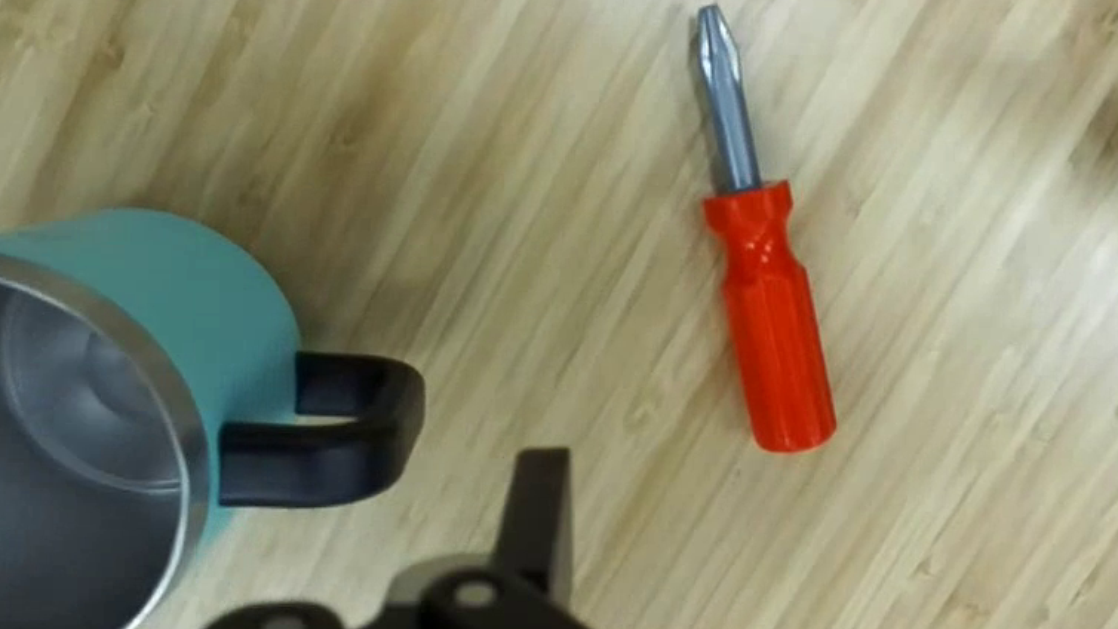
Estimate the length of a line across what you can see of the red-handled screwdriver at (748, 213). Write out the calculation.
Actual size ~ 13.0 cm
Edge pixels: (706, 6), (798, 452)
Size in the image = sqrt((798 - 706)**2 + (452 - 6)**2) = 455 px
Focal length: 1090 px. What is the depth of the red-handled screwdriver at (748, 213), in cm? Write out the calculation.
Depth = focal length * actual size / size in the image = 1090 * 13.0 / 455 = 31.1 cm
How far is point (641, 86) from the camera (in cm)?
31.2
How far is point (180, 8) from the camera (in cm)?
29.5
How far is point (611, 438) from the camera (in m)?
0.34
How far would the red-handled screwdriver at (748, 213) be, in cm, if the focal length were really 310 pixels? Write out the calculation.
Depth = focal length * actual size / size in the image = 310 * 13.0 / 455 = 8.9 cm
